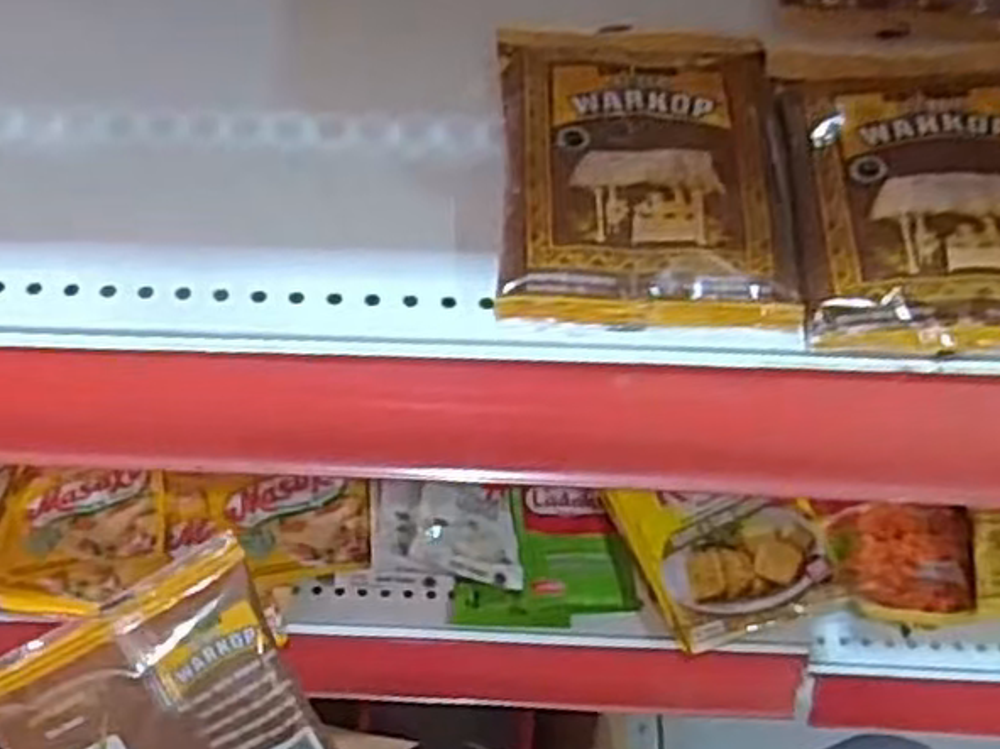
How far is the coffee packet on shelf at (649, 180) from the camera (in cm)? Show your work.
Edge pixels: (503, 191), (784, 191)
Real span: about 9.5 cm
Span in the image = 784 - 503 = 281 px
Focal length: about 1120 px
Distance = focal length * real span / span in the image = 1120 * 9.5 / 281 = 37.9 cm
